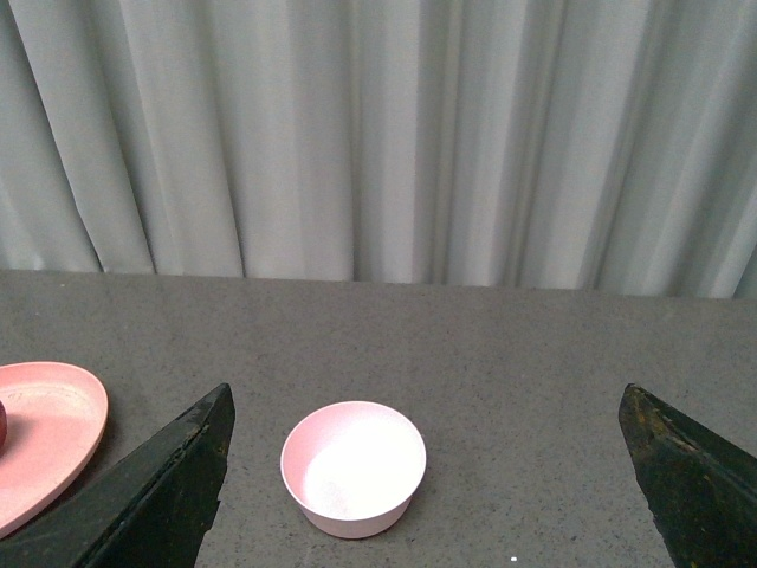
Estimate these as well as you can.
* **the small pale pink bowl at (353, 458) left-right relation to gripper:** Left
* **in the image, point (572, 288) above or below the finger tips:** Above
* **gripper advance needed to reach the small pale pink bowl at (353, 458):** 9 inches
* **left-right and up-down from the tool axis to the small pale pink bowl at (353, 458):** Left 1 inch, down 11 inches
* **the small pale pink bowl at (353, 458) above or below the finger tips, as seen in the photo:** Below
